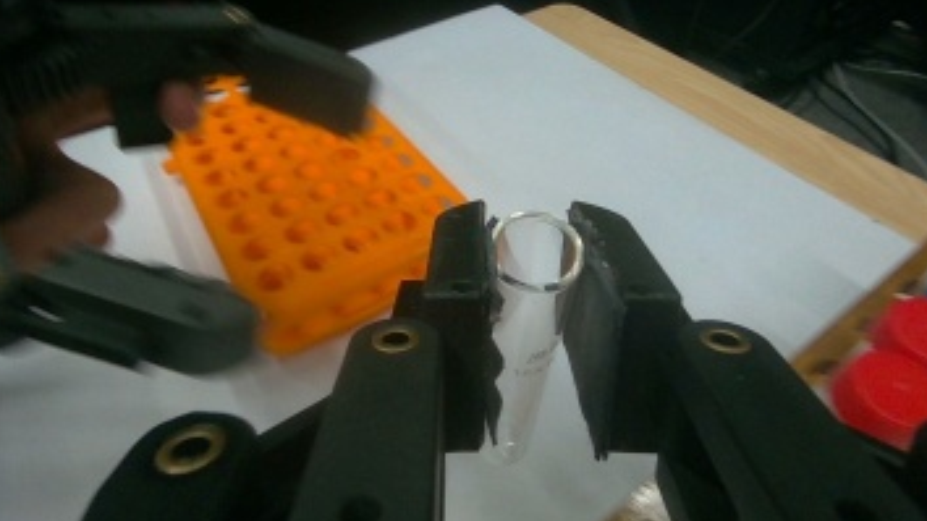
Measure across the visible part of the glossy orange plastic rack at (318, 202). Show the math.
Real size ~ 12.2 cm
Edges: (215, 242), (406, 138)
Size in the image = sqrt((406 - 215)**2 + (242 - 138)**2) = 217 px
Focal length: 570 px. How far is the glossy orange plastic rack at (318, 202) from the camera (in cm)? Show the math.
Depth = focal length * real size / size in the image = 570 * 12.2 / 217 = 32.0 cm
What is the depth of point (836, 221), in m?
0.357
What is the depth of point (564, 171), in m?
0.397
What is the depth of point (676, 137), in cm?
42.3
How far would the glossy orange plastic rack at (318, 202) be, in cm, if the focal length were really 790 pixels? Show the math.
Depth = focal length * real size / size in the image = 790 * 12.2 / 217 = 44.4 cm
